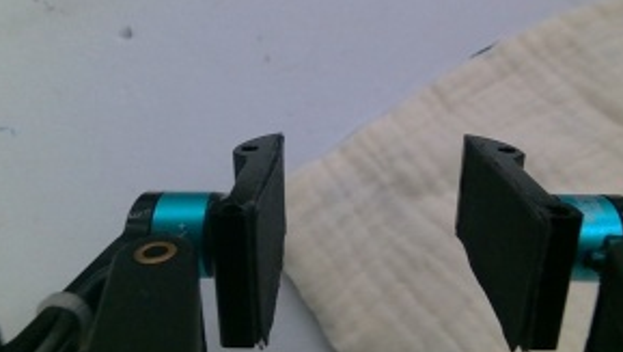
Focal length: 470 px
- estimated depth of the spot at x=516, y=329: 8 cm
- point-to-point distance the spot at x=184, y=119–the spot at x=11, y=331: 8 cm
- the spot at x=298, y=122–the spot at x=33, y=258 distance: 10 cm
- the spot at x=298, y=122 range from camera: 18 cm
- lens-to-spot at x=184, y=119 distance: 17 cm
